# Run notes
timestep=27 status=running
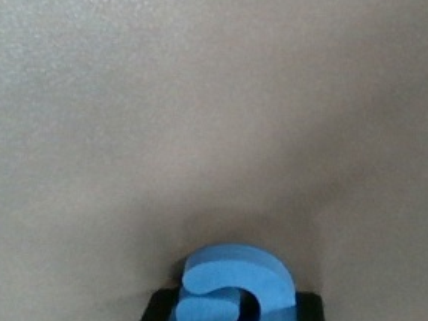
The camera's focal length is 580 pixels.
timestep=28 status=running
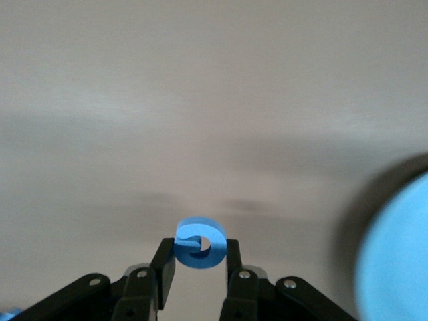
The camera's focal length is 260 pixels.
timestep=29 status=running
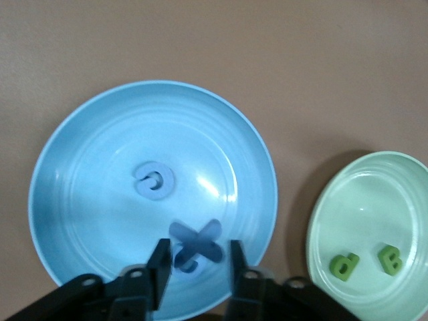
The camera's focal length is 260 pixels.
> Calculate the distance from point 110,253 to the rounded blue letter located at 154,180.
2.8 inches
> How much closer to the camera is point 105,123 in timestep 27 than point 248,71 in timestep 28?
2.6 inches
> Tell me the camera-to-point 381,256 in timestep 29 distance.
11.5 inches
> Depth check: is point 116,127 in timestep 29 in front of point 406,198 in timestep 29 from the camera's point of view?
yep
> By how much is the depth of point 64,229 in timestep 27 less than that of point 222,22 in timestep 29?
3.6 inches
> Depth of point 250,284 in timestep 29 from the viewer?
4.4 inches
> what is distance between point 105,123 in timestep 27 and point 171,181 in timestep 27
0.8 inches
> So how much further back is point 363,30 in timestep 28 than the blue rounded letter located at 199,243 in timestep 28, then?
2.3 inches
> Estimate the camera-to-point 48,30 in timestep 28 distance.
8.2 inches
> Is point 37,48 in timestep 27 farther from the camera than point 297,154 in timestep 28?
nope
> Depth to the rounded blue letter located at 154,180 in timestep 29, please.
8.7 inches
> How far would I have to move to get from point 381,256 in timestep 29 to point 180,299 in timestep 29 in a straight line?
9.1 inches
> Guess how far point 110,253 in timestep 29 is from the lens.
8.5 inches
